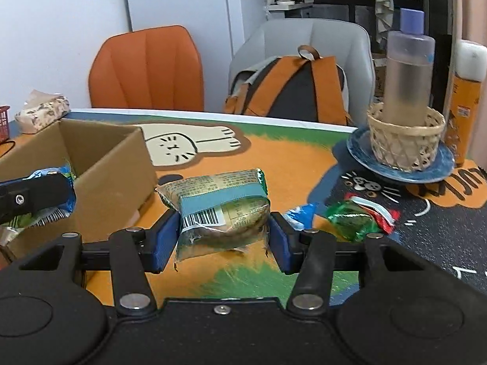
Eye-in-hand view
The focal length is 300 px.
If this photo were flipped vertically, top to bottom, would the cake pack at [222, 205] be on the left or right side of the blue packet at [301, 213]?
left
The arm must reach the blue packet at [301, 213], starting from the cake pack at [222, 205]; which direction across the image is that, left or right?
right
